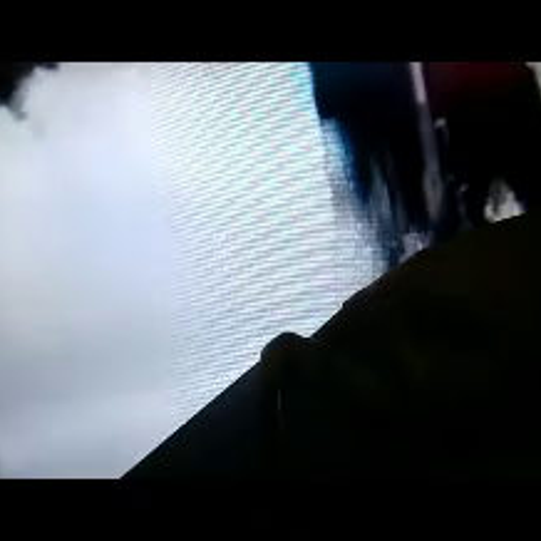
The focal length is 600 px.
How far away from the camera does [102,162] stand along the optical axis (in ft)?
0.606

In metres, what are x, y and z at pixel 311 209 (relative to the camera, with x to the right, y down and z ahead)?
(0.013, -0.019, 0.188)

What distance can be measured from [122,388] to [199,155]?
0.078m

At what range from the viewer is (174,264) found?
18.7cm

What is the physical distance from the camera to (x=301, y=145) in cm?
18.8

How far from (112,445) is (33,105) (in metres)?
0.109

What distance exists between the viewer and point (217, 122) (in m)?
0.188

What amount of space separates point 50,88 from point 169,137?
0.131 feet

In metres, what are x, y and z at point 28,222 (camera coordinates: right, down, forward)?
(-0.076, -0.015, 0.185)

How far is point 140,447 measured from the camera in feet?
0.608

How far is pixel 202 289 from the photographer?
0.187m

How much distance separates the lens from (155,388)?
0.610 feet

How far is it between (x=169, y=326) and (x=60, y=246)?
4.3cm

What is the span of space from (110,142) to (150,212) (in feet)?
0.081

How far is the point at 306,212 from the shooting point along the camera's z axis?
18.8 cm

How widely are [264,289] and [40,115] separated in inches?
3.47

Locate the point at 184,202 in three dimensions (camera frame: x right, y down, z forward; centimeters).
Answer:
(-2.7, -2.1, 18.7)

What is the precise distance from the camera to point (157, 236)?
0.613 feet
